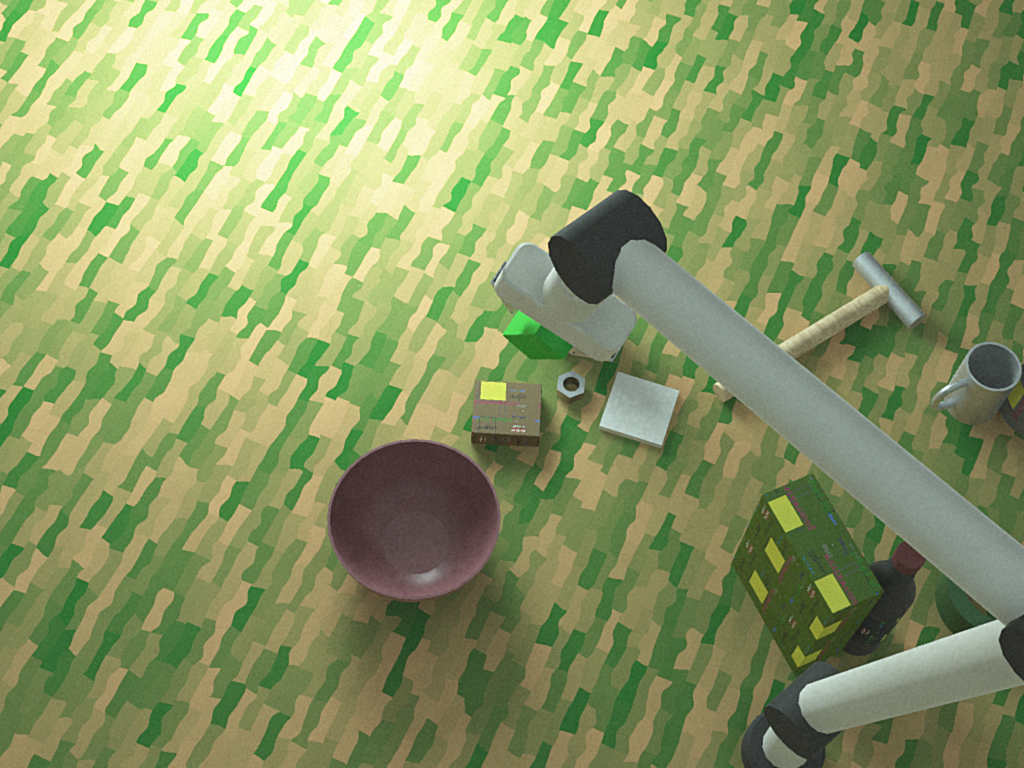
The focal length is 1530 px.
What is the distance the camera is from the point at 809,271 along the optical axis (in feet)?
6.393

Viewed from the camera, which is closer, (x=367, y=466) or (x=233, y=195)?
(x=367, y=466)

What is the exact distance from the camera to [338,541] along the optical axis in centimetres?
169.8

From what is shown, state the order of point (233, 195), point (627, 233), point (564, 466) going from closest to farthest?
point (627, 233) → point (564, 466) → point (233, 195)

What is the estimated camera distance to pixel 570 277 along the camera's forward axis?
124.0cm

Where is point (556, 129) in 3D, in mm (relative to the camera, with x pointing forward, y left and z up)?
(2038, -59, 338)

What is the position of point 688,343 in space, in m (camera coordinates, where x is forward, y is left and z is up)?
(1.177, -0.135, 0.031)

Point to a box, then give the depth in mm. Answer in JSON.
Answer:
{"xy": [805, 573], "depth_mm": 1554}

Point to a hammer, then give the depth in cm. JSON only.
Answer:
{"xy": [851, 312], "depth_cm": 189.3}

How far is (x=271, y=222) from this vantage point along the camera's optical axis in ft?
6.405

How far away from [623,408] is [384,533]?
1.062 ft

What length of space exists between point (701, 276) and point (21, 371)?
84.3 cm

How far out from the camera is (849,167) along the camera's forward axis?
2027 millimetres

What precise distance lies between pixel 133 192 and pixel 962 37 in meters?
1.152

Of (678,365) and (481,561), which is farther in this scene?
(678,365)

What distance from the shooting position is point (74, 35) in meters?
2.081

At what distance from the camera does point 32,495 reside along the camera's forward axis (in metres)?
1.765

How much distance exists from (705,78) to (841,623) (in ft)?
2.751

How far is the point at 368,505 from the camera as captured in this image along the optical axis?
5.752 ft
